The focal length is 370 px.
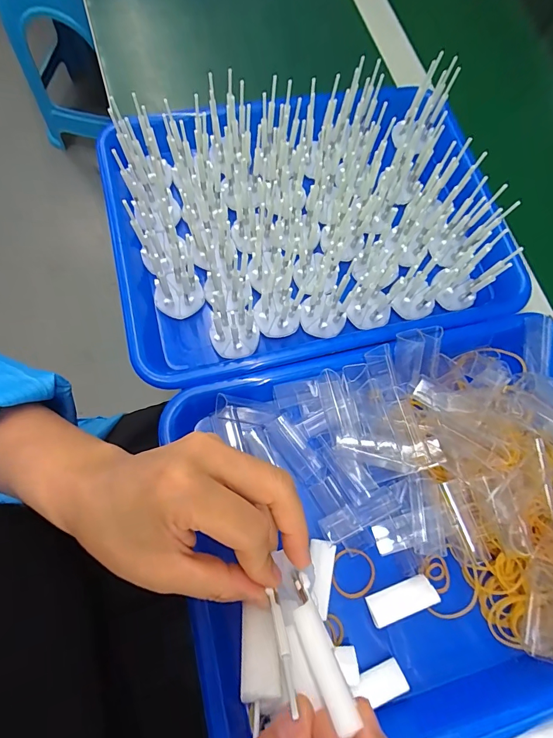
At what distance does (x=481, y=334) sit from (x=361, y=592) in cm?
21.7

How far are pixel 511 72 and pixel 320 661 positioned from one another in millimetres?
1708

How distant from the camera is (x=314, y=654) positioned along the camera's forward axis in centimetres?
15.3

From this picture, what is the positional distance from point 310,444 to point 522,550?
0.165 metres

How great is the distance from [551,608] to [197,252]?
0.362 m

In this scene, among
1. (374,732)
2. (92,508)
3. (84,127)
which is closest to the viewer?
(374,732)

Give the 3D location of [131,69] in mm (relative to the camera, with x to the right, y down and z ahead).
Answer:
(-153, -317, 394)

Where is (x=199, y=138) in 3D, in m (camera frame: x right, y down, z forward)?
(-0.061, -0.184, 0.296)

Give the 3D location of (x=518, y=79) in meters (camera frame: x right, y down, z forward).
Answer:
(0.817, -0.976, 1.254)

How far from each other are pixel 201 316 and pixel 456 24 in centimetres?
128.5

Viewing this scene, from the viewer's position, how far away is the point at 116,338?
1.270 meters

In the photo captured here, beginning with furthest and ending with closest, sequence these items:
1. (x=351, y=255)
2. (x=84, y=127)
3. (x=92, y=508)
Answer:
(x=84, y=127)
(x=351, y=255)
(x=92, y=508)

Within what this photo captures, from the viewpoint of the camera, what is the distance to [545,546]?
261 millimetres

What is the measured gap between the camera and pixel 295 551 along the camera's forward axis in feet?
0.616

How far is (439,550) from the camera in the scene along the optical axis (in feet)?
0.879

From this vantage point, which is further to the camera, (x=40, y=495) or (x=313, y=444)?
(x=313, y=444)

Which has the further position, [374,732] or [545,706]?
[545,706]

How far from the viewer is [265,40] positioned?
58.7 cm

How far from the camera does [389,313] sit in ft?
1.035

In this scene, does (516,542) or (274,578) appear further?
(516,542)

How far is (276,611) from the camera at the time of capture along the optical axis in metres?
0.177

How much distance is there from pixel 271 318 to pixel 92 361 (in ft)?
3.772

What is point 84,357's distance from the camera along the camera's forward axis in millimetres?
1266
